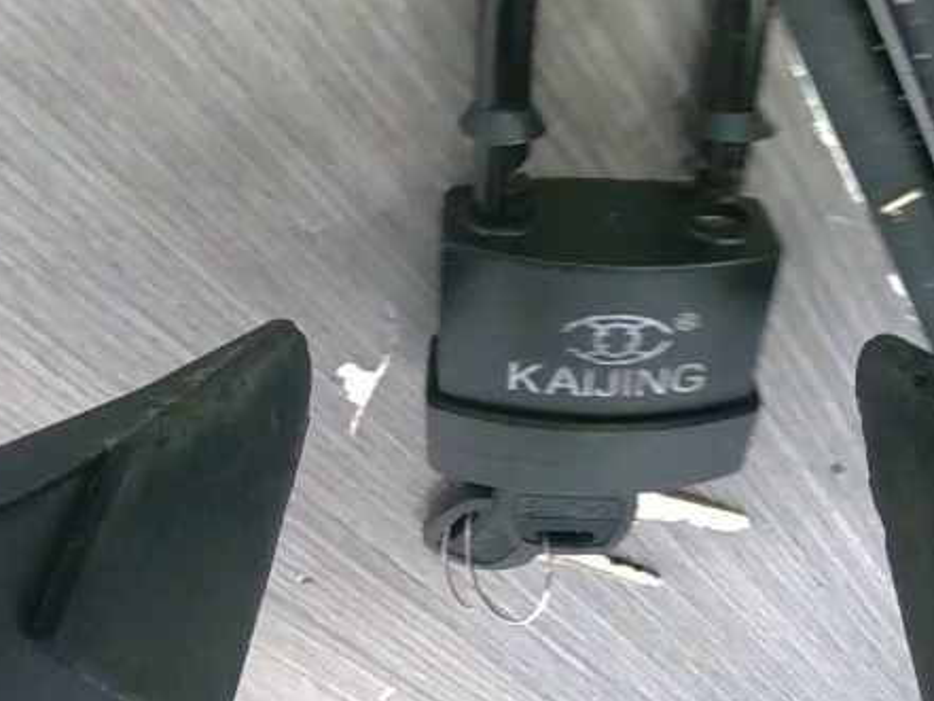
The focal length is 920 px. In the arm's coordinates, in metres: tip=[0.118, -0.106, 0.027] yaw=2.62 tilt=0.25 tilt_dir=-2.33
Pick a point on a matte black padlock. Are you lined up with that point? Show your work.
Matte black padlock: pixel (604, 342)
Where the gripper would land: (577, 348)
Error right in the picture: about 0.004 m
Error up in the picture: about 0.008 m
Picture right, in the arm's axes = (cos(yaw), sin(yaw)) = (cos(2.62), sin(2.62)) = (-0.867, 0.498)
Picture up, in the arm's axes = (-sin(yaw), cos(yaw)) = (-0.498, -0.867)
Move = error right * picture right + error up * picture up = 0.004 * (-0.867, 0.498) + 0.008 * (-0.498, -0.867) = (-0.007, -0.005) m
Goal = tip + move = (0.118, -0.106) + (-0.007, -0.005) = (0.111, -0.111) m
Distance to move = sqrt((-0.007)^2 + (-0.005)^2) = 0.009 m
Lined up (within 0.02 m)? 0.009 < 0.02, so yes
